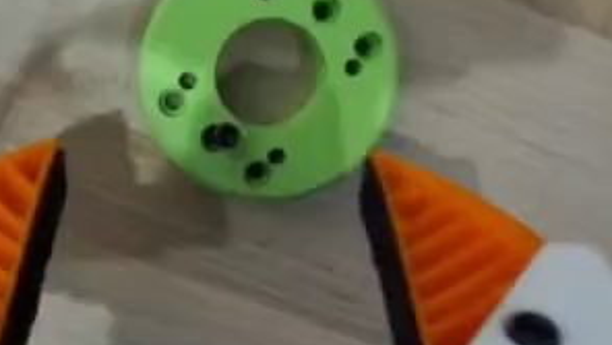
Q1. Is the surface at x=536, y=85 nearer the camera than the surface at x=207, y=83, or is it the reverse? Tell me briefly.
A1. The surface at x=207, y=83, I think.

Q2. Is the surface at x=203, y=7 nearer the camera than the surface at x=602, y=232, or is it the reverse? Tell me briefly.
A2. The surface at x=203, y=7, I think.

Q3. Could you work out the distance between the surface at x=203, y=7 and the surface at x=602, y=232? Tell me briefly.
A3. I get 17.1 centimeters.

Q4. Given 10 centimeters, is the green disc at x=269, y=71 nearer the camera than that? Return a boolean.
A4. false

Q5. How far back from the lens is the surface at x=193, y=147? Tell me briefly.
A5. The depth is 25.4 centimeters.

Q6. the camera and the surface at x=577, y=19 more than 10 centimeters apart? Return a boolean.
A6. true

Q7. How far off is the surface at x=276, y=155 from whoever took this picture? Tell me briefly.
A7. Depth: 26.8 centimeters.

